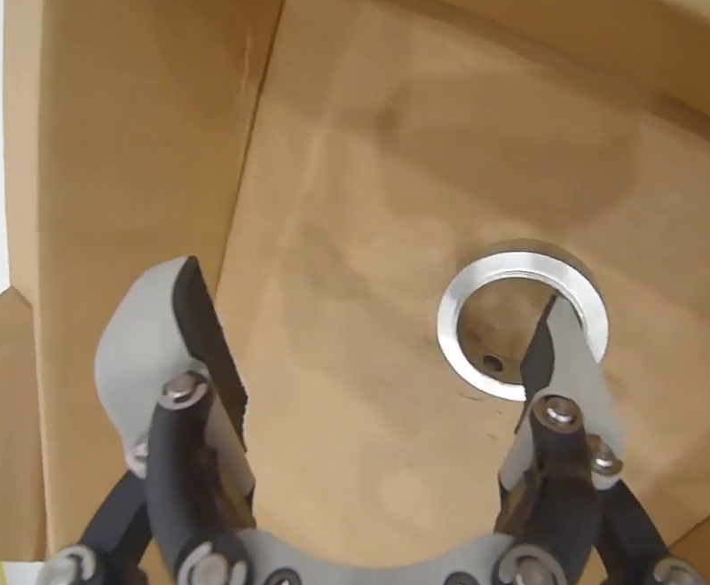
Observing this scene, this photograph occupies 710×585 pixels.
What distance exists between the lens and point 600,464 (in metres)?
0.078

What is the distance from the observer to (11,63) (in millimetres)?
282

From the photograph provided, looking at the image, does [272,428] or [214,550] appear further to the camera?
[272,428]

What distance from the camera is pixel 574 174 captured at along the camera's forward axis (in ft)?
0.378

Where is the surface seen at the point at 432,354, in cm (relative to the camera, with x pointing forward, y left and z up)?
(15.3, -2.8, -2.3)

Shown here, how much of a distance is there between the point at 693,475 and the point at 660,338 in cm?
5.1

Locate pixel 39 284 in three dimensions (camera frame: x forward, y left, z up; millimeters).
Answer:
(133, 99, 3)

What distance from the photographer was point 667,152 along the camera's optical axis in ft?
0.341

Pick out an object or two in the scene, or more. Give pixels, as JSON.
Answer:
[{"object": "metal ring", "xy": [517, 255]}]

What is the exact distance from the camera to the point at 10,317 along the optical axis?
0.361 m

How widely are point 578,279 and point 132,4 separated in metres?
0.137

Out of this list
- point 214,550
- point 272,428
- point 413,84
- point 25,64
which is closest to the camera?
point 214,550

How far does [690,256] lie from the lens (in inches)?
4.34

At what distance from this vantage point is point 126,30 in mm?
108

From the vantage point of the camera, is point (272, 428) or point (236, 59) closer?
point (236, 59)

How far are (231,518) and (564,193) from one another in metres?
0.114

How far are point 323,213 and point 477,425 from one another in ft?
0.317

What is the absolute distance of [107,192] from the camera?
0.131 meters
